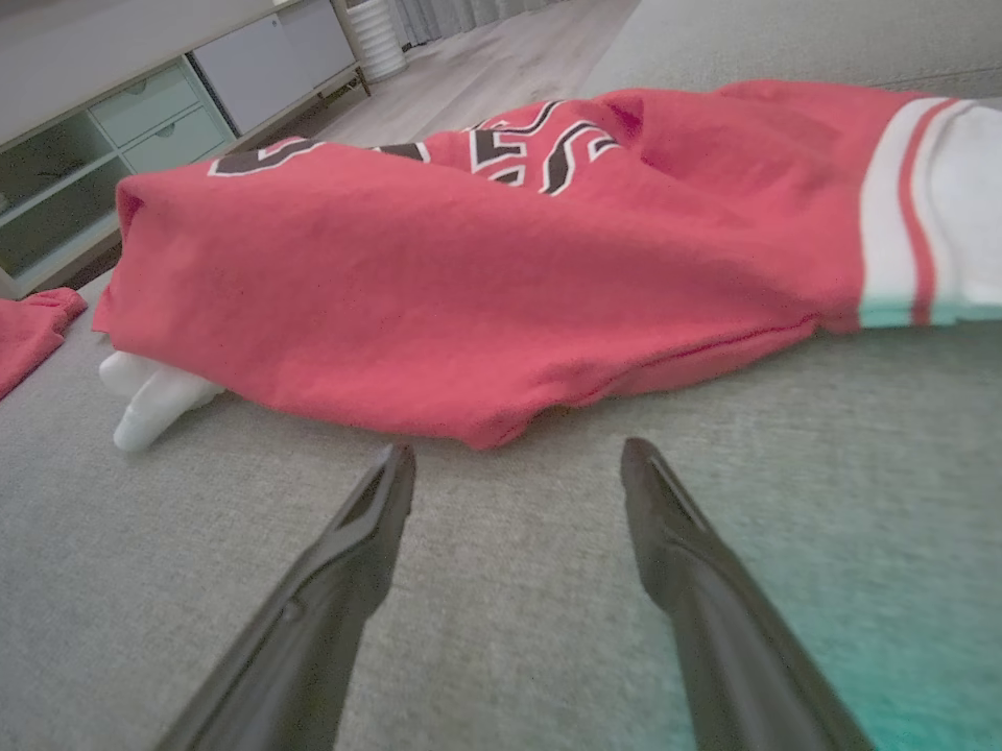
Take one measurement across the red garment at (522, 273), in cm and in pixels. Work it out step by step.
Actual size ~ 23.9 cm
Endpoints: (111, 334), (859, 224)
Size in the image = sqrt((859 - 111)**2 + (334 - 224)**2) = 756 px
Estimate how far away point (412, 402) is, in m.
0.14
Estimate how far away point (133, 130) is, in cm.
168.8
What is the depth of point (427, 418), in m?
0.13
